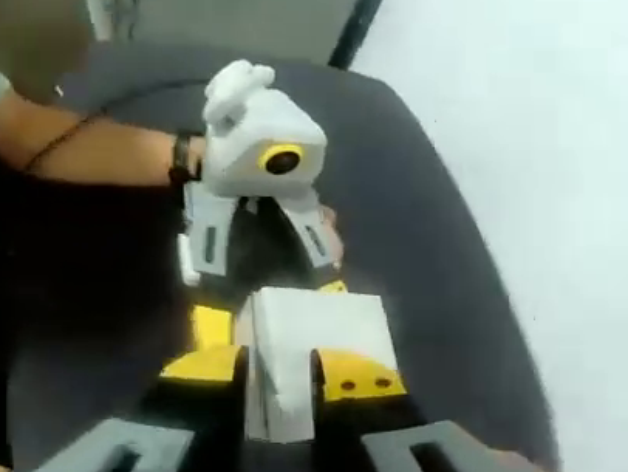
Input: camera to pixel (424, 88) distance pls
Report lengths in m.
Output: 0.642m.
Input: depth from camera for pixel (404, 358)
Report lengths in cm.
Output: 35.7cm.
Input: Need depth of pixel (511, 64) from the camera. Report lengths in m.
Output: 0.435m.
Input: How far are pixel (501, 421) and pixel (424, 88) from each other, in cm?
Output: 65.5cm.
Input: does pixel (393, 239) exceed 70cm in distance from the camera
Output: No.
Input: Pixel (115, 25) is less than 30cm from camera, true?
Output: No.
